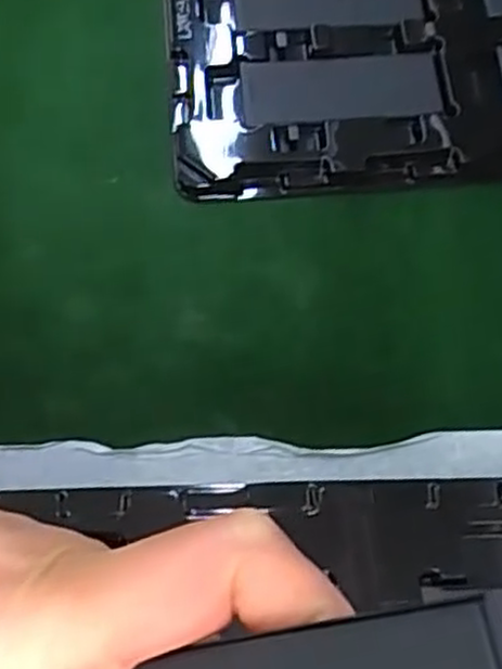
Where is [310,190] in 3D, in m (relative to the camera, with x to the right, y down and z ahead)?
(0.028, -0.067, 0.374)

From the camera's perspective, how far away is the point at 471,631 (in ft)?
0.405

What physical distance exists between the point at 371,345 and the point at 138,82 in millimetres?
170

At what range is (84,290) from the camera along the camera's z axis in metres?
0.357

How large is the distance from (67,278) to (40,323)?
24 millimetres

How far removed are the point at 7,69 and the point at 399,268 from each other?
21.6 centimetres

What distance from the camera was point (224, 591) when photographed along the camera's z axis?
14.2 cm

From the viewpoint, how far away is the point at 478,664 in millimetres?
123

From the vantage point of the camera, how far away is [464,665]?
12.4cm

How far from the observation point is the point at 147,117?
386 mm

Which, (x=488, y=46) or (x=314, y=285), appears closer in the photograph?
(x=314, y=285)

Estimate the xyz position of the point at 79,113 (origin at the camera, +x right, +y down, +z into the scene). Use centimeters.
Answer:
(-8.2, -10.6, 39.0)

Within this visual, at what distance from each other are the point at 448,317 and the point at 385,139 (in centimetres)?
9.3

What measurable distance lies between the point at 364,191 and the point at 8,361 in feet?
0.582

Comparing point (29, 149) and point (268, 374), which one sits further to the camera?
point (29, 149)

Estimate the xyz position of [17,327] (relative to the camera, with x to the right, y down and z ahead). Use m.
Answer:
(-0.100, -0.003, 0.350)

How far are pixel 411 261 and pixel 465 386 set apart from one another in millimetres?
63

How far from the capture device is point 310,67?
39.8 cm

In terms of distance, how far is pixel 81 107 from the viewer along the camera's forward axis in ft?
1.281

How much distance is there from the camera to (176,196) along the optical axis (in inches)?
14.87

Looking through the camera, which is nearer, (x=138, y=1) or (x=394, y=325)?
(x=394, y=325)
